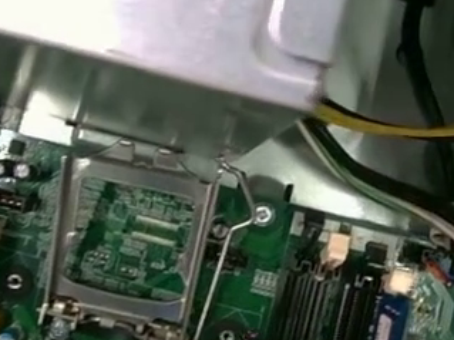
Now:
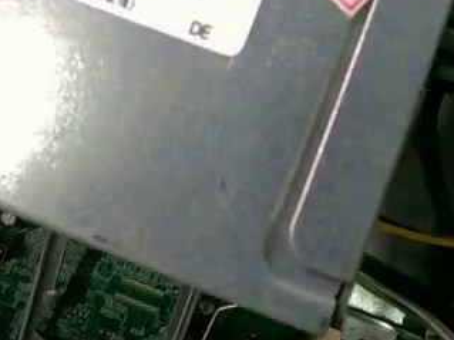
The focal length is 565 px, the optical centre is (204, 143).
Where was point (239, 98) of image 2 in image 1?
out of view
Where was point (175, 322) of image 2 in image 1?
[192, 251]
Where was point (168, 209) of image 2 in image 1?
[167, 22]
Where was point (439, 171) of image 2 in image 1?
[426, 81]
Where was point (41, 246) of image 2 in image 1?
[56, 196]
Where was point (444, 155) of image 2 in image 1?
[430, 66]
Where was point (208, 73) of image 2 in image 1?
out of view
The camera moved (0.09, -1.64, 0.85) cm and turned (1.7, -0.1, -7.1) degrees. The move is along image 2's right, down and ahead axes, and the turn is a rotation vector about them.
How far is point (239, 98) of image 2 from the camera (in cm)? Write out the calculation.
Match in image 1: out of view, so can't triangulate
Depth ≈ 4.9 cm
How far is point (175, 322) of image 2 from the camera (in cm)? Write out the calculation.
Match in image 1: (192, 251)
Lens distortion: small
Corrected for the turn = (192, 251) rotated by (-1.7, 0.1, 7.1) degrees = (179, 266)
Parallax in y = 266 − 322 = -56 px
Pixels from centre = 266 − 143 = 123 px
Depth = (focal length × move down − pixels from centre × move ahead) ÷ parallax = (565 × (-1.64) − 123 × 0.85) ÷ (-56) = (-926.6 − 104.55) ÷ (-56) = -1031.15 ÷ (-56) = 18.4 cm
